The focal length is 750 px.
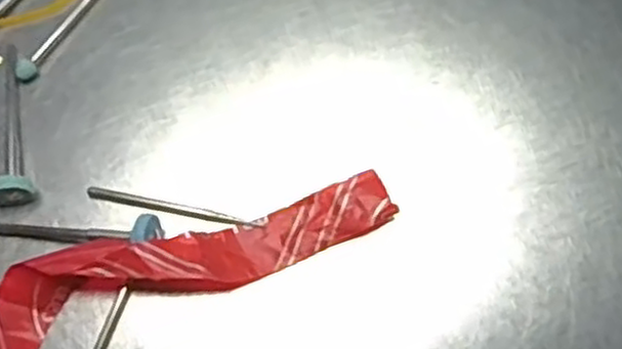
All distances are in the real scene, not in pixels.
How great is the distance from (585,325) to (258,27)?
225 millimetres

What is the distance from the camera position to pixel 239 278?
0.174 meters

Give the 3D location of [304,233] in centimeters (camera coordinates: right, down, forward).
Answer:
(-0.1, 1.4, 18.0)

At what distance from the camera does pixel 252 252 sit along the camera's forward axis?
178 millimetres

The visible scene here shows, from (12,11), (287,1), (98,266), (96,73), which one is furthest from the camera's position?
(287,1)

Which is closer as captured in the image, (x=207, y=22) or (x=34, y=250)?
(x=34, y=250)

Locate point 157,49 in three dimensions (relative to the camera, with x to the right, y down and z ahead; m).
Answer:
(-0.067, -0.055, 0.335)

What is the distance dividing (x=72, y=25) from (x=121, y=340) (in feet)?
0.272

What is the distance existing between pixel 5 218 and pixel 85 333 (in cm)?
3.5

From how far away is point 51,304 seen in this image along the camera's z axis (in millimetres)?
177

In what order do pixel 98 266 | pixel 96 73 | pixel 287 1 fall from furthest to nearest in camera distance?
pixel 287 1
pixel 96 73
pixel 98 266

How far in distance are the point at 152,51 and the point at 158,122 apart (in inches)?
1.22

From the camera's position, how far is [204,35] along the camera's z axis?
34.4 cm

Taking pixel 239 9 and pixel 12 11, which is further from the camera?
pixel 239 9

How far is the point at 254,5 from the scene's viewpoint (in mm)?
349

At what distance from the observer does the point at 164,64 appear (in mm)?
337

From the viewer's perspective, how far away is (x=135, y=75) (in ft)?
1.085

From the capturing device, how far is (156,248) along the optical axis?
0.554 feet

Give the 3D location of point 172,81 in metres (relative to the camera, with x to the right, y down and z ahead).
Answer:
(-0.062, -0.042, 0.340)

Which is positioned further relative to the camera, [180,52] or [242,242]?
[180,52]

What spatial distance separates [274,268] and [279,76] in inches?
7.57

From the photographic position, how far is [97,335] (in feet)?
0.574

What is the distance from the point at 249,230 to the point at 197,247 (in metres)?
0.014
